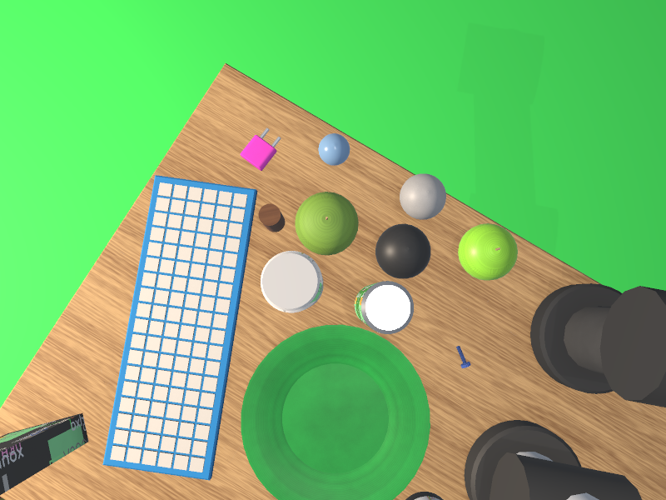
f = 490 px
Query: Which is farther out, the point at (x=361, y=48) or the keyboard near (x=181, y=328)?
Result: point at (x=361, y=48)
Query: Find the depth of the ball near (x=423, y=197). I need it in m. Number only.
Result: 0.575
Query: Of the point at (x=424, y=175) and the jar near (x=291, y=282), which one is farther from the camera?
Result: point at (x=424, y=175)
Query: I want to know how far the point at (x=352, y=133) is from the camera. I need it in m. Number only.
Result: 1.268
Query: The jar near (x=291, y=282) is how far from the point at (x=361, y=48)? I need it in m. Number only.
Result: 1.001
Query: Would you say the point at (x=424, y=169) is behind the point at (x=408, y=421), depth-wise, from the camera's view? Yes or no?
Result: Yes
